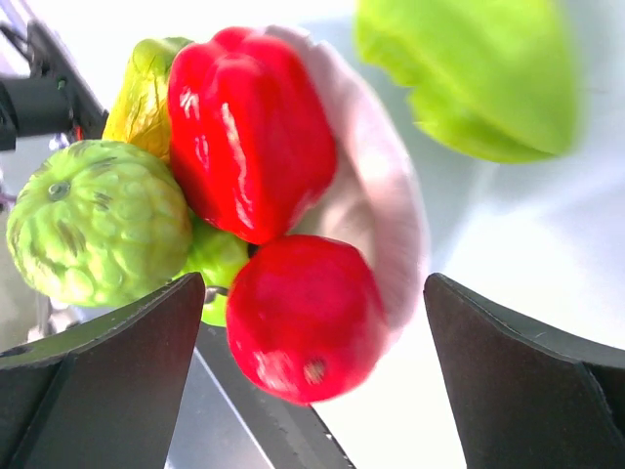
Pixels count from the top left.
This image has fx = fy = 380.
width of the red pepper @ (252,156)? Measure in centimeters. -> 7.4 cm
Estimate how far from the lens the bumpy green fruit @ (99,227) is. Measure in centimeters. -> 14.6 cm
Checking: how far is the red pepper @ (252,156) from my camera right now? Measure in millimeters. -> 147 mm
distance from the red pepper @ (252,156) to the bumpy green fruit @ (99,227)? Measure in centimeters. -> 6.5 cm
